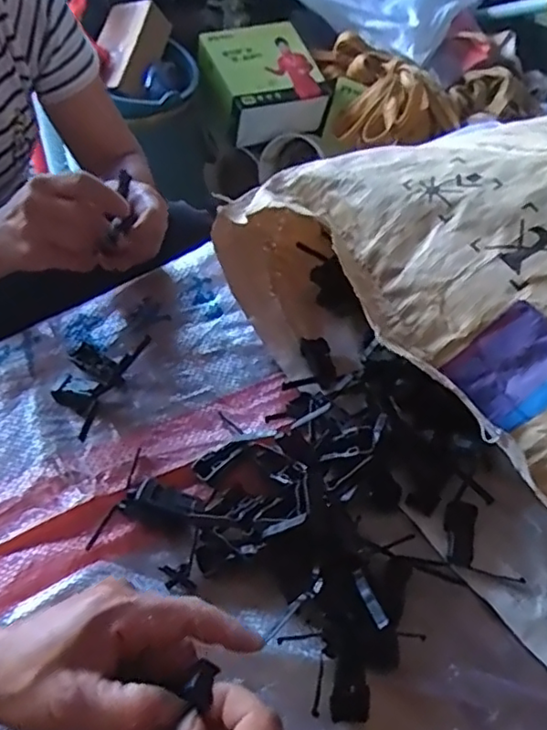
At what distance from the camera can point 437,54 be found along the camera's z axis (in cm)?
162.7

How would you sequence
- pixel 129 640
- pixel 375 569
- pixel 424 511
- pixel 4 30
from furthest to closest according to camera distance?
pixel 4 30 > pixel 424 511 > pixel 375 569 > pixel 129 640

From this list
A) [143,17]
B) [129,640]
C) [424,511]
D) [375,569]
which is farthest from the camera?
[143,17]

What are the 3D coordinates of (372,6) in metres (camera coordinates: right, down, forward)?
(0.243, -0.876, 1.544)

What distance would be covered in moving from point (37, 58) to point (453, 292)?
579 mm

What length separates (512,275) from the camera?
39.2 cm

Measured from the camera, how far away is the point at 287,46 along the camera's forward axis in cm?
154.2

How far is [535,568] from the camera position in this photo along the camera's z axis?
0.398 metres

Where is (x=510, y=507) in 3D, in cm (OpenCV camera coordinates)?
(17.1, 10.3, 43.2)

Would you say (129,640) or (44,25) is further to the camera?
(44,25)

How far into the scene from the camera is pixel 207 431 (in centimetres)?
46.9

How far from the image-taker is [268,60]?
153.7cm

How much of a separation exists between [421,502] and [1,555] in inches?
11.21

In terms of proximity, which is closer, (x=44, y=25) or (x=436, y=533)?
(x=436, y=533)

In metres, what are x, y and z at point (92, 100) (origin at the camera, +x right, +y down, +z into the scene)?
(-0.224, -0.328, 0.790)

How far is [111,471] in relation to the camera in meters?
0.437

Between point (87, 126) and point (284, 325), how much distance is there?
1.504 feet

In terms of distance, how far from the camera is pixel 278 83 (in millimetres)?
1478

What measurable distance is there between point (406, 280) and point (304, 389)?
12.1cm

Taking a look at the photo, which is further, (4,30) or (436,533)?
(4,30)

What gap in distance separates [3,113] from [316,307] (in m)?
0.445

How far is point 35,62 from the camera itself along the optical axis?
0.724 meters

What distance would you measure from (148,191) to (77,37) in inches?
11.69
